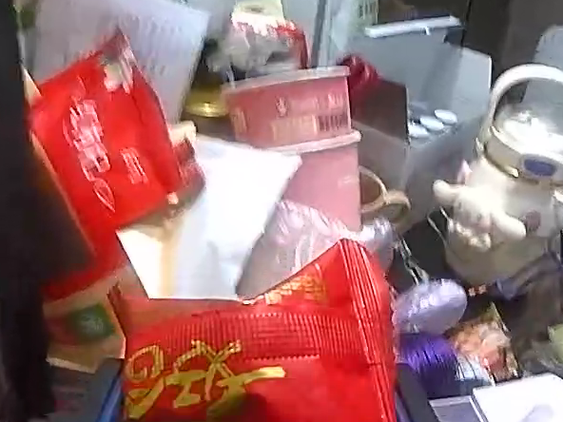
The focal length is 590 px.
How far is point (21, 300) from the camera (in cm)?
24.9
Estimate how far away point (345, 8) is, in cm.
51.6
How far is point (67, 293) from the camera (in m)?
0.261
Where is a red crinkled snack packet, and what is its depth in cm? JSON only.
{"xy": [286, 374], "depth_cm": 9.3}
